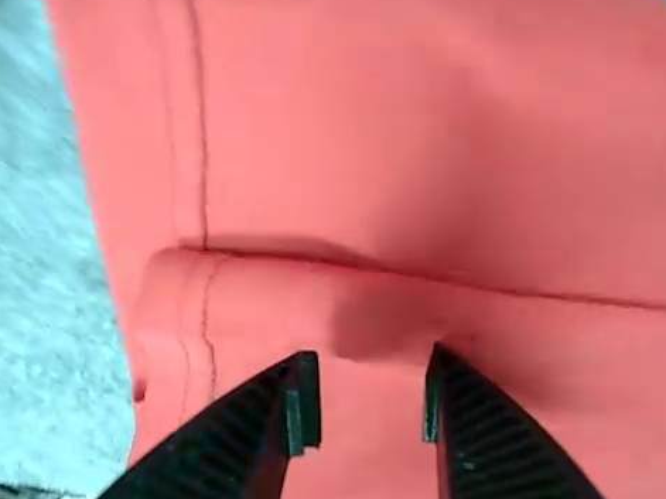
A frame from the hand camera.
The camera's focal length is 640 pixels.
> camera to the surface at (639, 123) longer than camera to the surface at (649, 317)? Reply YES or NO.
NO
> Going by depth from the camera, is the surface at (260, 212) the nearer one relative to the surface at (586, 89)? Reply YES or NO.
NO
> The surface at (290, 419) is how far from the camera in millimetres?
121 mm
> How far does the surface at (290, 419) sit from the surface at (586, 89) in millimetres?
79 mm
> Tell me the distance from the viewpoint to the surface at (608, 253). Use millimetres.
128 mm
> What is the distance between the camera and the surface at (310, 150) in millimetres?
127 mm
